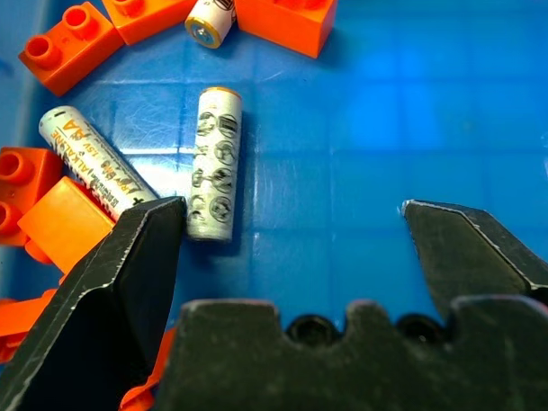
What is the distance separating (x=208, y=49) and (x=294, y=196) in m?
0.063

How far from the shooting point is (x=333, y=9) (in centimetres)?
11.5

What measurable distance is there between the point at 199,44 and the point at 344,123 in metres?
0.060

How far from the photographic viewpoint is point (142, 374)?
0.069m

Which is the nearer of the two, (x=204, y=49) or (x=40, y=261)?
(x=40, y=261)

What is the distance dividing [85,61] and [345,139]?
0.094 m

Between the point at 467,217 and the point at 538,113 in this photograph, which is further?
the point at 538,113

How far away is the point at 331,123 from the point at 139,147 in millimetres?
66

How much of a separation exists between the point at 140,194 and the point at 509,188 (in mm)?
115

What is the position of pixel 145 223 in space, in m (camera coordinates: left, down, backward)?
(0.027, 0.004, -0.075)

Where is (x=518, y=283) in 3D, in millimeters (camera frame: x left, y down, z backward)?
(-43, 14, -63)

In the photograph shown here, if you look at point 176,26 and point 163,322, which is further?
point 176,26

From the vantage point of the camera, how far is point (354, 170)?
0.379 feet

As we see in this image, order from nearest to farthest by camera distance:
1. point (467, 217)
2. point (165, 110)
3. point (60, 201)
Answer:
point (467, 217)
point (60, 201)
point (165, 110)

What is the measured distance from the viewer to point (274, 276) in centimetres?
10.8

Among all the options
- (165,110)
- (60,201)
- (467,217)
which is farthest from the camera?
(165,110)

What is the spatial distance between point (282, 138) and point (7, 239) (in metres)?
0.090

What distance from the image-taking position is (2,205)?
0.103 meters

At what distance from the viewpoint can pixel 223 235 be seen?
0.101 meters

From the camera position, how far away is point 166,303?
82 millimetres

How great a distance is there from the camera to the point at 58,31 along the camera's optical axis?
0.393 ft

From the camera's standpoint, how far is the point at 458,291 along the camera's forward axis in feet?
0.257

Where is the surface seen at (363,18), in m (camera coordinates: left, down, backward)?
(-0.033, -0.069, -0.129)
